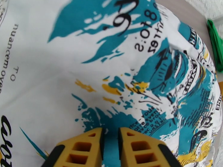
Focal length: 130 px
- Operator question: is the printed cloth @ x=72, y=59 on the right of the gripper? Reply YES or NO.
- NO
